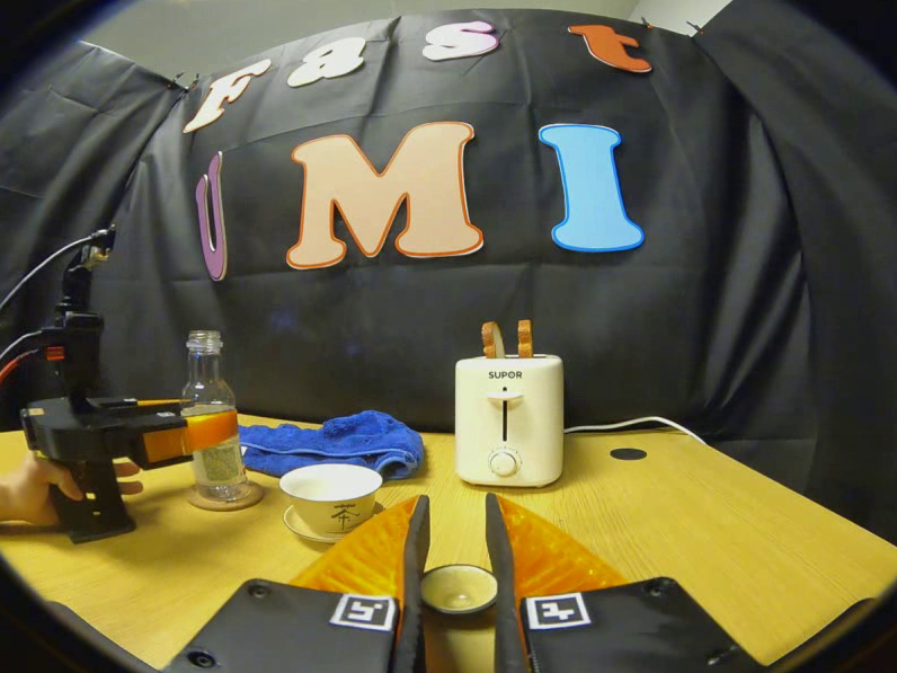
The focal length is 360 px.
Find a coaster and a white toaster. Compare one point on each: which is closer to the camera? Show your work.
Coaster: at (252, 496), depth ≈ 32.2 cm
White toaster: at (508, 389), depth ≈ 38.5 cm
Compare the depths: 32.2 < 38.5
Closer: coaster
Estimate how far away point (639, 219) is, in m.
0.548
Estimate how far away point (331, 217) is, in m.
0.623
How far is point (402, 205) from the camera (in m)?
0.607
